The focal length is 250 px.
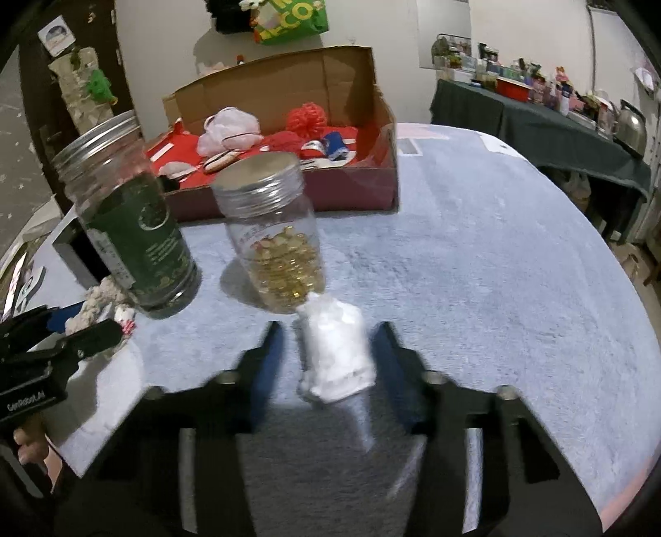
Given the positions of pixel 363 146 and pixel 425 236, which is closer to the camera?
pixel 425 236

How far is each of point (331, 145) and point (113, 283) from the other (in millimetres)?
262

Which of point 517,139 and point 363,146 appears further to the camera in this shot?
point 517,139

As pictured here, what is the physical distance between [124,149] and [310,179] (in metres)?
0.124

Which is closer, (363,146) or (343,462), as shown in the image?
(343,462)

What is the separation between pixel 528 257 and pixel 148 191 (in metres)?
0.251

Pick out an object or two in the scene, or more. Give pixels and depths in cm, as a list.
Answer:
- white fluffy wad (337, 351): 9.7 cm
- pink puff (229, 130): 30.3 cm
- red puff (308, 118): 29.6 cm

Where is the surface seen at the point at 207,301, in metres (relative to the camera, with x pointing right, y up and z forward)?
(-0.079, -0.025, 0.152)

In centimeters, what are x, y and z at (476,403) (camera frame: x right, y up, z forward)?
(4.7, -4.4, 6.2)

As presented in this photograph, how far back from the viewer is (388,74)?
39.62 inches

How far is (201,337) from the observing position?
0.434ft

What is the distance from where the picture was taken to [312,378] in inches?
3.78

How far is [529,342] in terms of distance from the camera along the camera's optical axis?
0.337ft

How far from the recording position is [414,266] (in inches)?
6.03

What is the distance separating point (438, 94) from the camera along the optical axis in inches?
39.14

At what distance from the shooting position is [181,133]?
1.226 feet

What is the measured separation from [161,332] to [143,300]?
24 millimetres

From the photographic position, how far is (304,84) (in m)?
0.331
